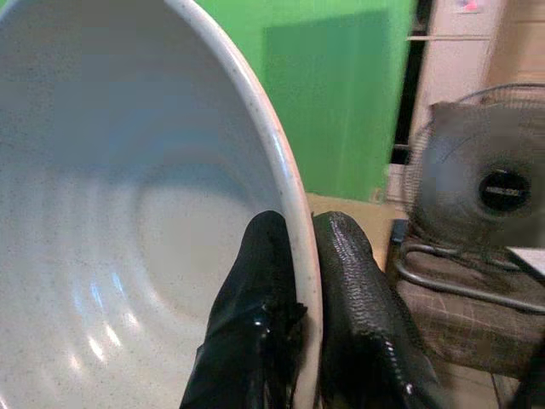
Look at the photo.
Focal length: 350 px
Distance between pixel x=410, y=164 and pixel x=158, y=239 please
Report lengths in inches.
Looks like 33.2 inches.
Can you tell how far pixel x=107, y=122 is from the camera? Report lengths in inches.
I'd say 5.2 inches.
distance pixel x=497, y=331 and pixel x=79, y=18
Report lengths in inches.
Close to 34.7 inches.
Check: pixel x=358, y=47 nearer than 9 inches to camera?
Nope
